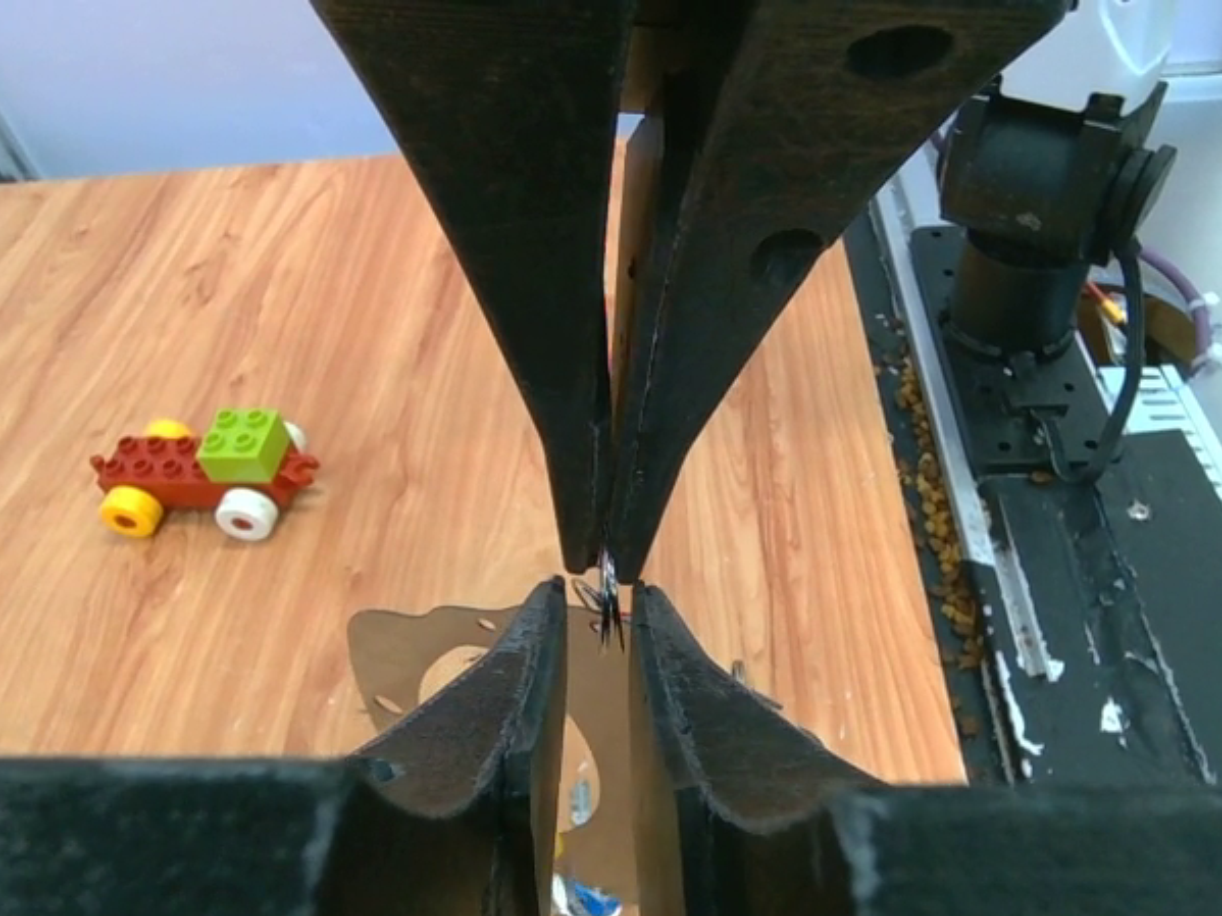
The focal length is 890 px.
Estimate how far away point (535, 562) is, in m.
0.416
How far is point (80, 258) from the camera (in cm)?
63.3
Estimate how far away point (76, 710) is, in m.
0.388
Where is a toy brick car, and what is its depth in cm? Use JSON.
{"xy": [233, 474], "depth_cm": 42.4}
